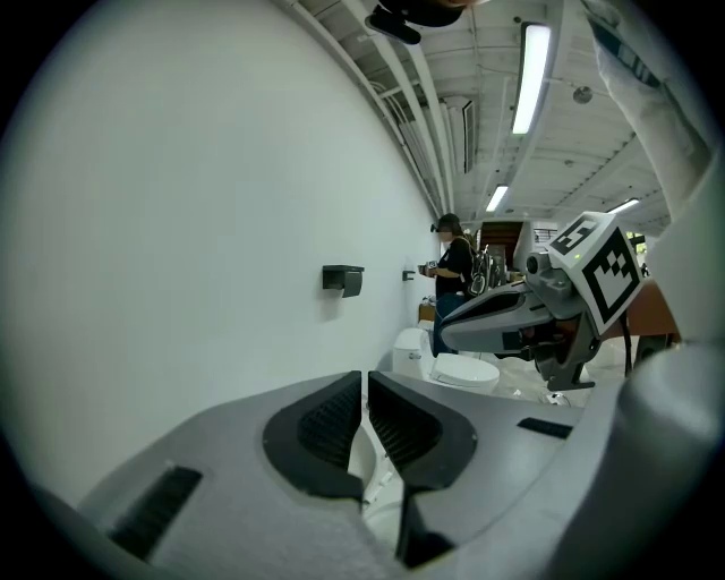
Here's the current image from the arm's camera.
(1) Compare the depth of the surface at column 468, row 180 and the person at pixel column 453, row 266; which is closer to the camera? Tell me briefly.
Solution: the person at pixel column 453, row 266
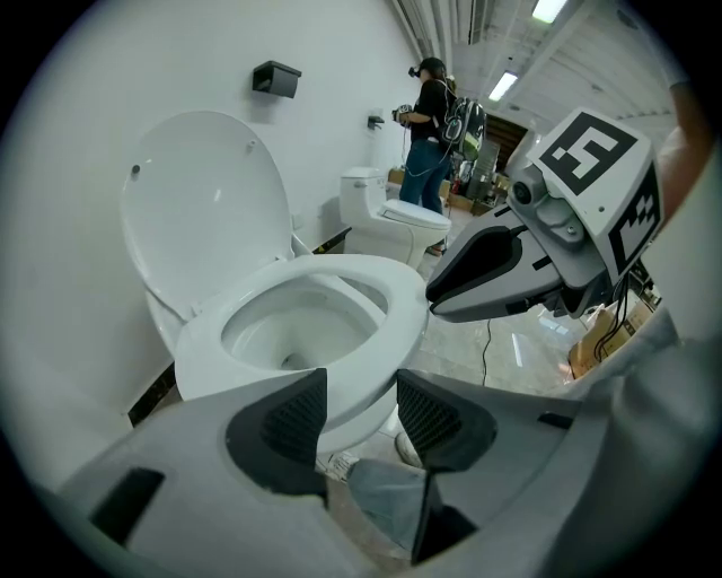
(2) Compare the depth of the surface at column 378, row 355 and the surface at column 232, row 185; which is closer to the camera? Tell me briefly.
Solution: the surface at column 378, row 355
